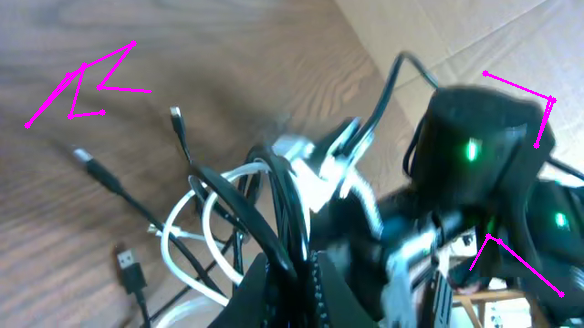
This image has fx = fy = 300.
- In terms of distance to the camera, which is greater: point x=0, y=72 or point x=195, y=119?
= point x=195, y=119
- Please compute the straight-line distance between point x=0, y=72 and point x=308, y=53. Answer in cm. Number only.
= 46.8
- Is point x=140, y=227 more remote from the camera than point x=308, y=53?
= no
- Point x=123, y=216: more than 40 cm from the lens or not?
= no
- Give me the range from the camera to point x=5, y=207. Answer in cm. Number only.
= 21.2
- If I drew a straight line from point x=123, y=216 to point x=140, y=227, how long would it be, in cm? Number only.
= 1.8
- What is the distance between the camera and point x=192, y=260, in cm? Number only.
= 28.6
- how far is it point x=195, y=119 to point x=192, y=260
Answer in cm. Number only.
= 16.1
